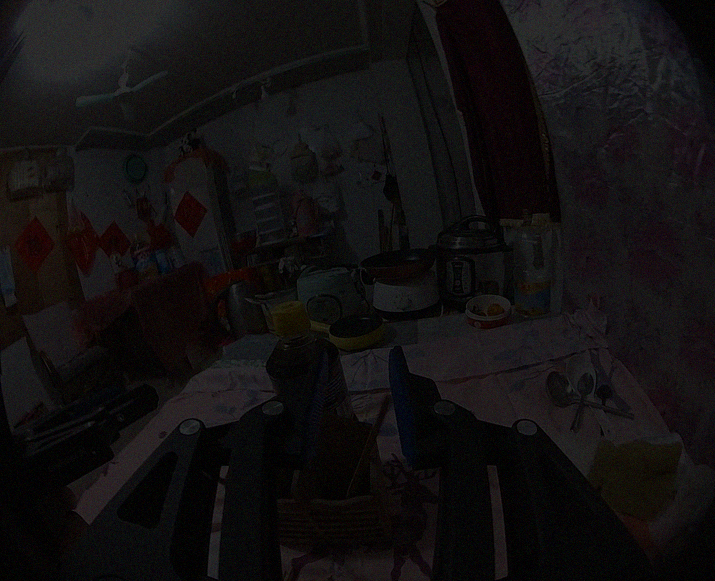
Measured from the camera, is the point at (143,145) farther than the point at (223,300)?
yes
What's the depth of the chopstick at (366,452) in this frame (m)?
Roughly 0.223 m.
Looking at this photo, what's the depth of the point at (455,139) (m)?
Roughly 1.957 m from the viewpoint.
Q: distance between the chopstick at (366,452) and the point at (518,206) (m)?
Straight line: 0.848 m.
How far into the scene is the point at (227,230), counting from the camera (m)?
About 2.374 m from the camera.
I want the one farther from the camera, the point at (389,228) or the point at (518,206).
It's the point at (389,228).
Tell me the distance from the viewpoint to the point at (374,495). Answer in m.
Estimated at 0.181 m.
